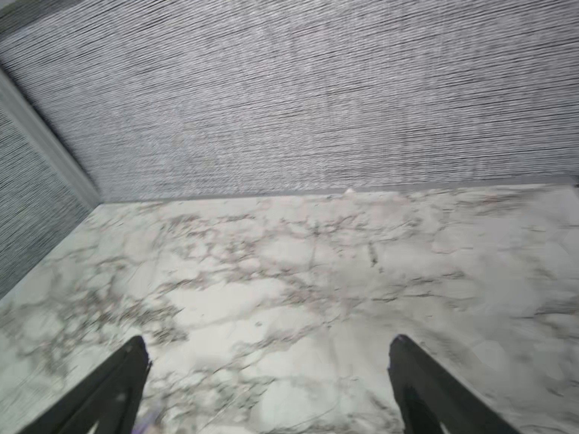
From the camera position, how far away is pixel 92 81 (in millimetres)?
559

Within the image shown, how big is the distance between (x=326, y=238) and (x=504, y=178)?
0.319 metres

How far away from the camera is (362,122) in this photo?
48.6 centimetres

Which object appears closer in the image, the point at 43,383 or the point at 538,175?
the point at 43,383

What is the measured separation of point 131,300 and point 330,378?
37.5cm

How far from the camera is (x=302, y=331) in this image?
0.350 metres

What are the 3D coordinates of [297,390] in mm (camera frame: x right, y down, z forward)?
(8, 190, 304)

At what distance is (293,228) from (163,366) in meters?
0.295

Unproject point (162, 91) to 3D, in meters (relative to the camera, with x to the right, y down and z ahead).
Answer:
(-0.286, -0.262, 0.538)

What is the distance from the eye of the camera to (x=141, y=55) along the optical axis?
49.5 centimetres

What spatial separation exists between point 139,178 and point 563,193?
3.027 feet

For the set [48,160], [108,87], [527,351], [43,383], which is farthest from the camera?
[48,160]

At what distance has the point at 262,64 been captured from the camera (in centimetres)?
46.0

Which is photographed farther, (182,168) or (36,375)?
(182,168)

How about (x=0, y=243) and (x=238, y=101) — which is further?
(x=0, y=243)

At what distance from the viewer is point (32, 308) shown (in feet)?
1.624

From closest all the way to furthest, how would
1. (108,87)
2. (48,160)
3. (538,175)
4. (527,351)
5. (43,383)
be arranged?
(527,351)
(43,383)
(538,175)
(108,87)
(48,160)

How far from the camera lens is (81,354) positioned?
0.395 m

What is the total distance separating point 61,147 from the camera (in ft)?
2.261

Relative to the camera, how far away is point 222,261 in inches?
18.66

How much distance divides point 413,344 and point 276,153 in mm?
512

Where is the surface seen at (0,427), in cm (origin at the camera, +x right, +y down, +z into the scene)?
(-41.7, 28.4, 34.0)

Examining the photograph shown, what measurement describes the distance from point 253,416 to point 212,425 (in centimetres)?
5.0
